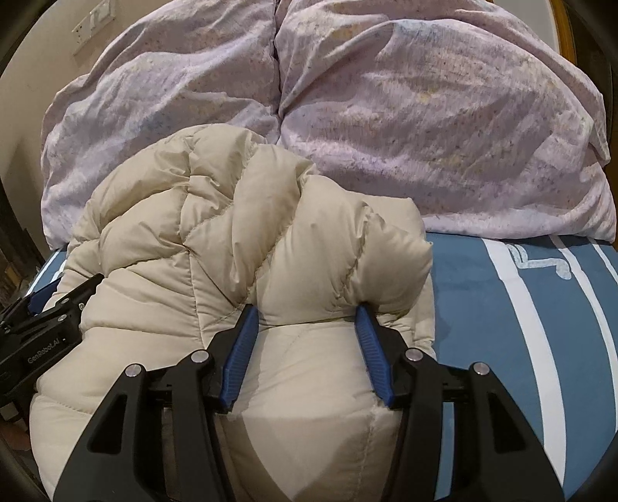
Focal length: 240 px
Which is nearest the camera out of point column 386, row 60 and point column 295, row 437?
Answer: Point column 295, row 437.
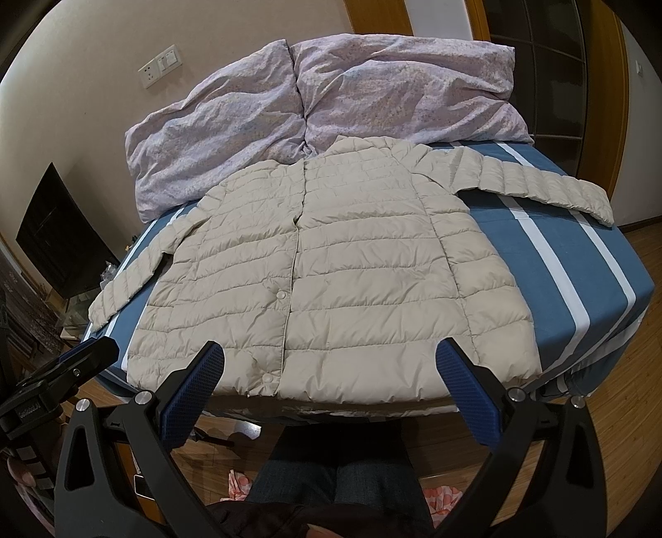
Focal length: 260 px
Which is nearest the camera out of point column 181, row 173 and point column 367, row 380?
Answer: Point column 367, row 380.
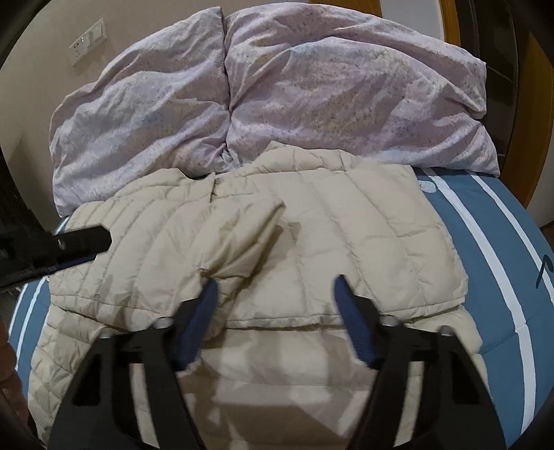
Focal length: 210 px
Which is nearest the camera out of point column 316, row 105 and point column 164, row 261?
Answer: Point column 164, row 261.
